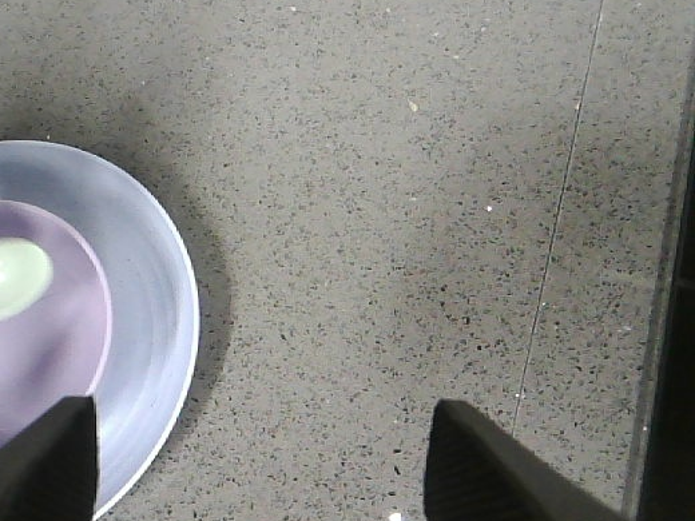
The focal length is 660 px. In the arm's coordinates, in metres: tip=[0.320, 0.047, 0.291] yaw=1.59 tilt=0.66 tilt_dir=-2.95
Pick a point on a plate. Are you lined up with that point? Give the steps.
Plate: at (135, 241)
Where the gripper would land, going straight down: (314, 462)
Offset right in the picture ≈ -0.100 m
Offset up in the picture ≈ 0.118 m
Picture right, in the arm's axes = (cos(yaw), sin(yaw)) = (cos(1.59), sin(1.59)) = (-0.019, 1.000)
Picture up, in the arm's axes = (-sin(yaw), cos(yaw)) = (-1.000, -0.019)
Move = offset right × picture right + offset up × picture up = -0.100 × (-0.019, 1.000) + 0.118 × (-1.000, -0.019) = (-0.116, -0.102) m
New position = tip + move = (0.320, 0.047) + (-0.116, -0.102) = (0.204, -0.055) m
Distance to move = √((-0.116)² + (-0.102)²) = 0.154 m
Lined up (within 0.02 m)? 0.154 ≥ 0.02, so no
